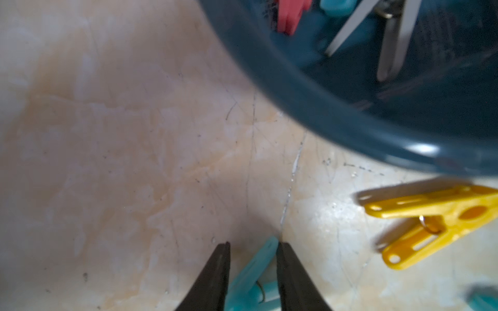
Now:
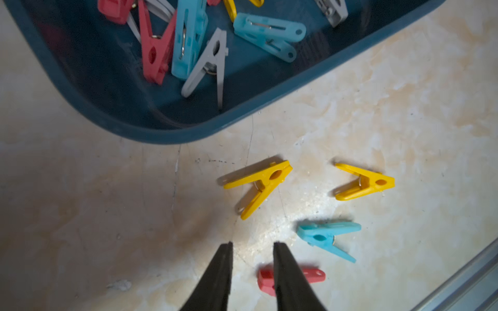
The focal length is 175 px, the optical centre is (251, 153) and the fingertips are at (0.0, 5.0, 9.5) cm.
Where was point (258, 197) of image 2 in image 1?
[430, 243]
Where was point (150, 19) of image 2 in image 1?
out of view
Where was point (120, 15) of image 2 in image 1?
out of view
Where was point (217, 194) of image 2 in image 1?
[347, 216]
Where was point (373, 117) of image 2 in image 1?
out of view
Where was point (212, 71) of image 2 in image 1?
[390, 9]
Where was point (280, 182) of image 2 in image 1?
[476, 227]
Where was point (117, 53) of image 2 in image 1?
out of view
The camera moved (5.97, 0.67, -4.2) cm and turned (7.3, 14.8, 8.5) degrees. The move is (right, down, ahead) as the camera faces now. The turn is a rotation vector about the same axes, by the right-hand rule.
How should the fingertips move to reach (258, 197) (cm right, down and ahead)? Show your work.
In image 1: (430, 243)
Lens distortion: small
With the camera's turn undone = (430, 243) rotated by (-7.3, -14.8, -8.5) degrees = (373, 230)
Disparity in x = 373 − 258 = 115 px
Pixels from centre = 373 − 251 = 122 px
Depth = (focal length × move right − pixels from centre × move ahead) / disparity = (175 × 5.97 − 122 × (-4.2)) / 115 = (1044.75 − (-512.4)) / 115 = 1557.15 / 115 = 13.5 cm
Right of the camera ≈ 0.6 cm
Down from the camera ≈ 3.2 cm
From the fingertips = (right, down, depth) − fingertips = (0.6, 3.2, 13.5) − (0.0, 5.0, 9.5) = (0.6, -1.8, 4.0) cm
Between the fingers? no
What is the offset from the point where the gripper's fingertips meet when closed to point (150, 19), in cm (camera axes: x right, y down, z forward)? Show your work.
In image 1: out of view, so can't triangulate
Depth ≈ 13.2 cm
Right of the camera ≈ -7.7 cm
Down from the camera ≈ -9.5 cm
From the fingertips = (right, down, depth) − fingertips = (-7.7, -9.5, 13.2) − (0.0, 5.0, 9.5) = (-7.7, -14.5, 3.7) cm
Between the fingers? no
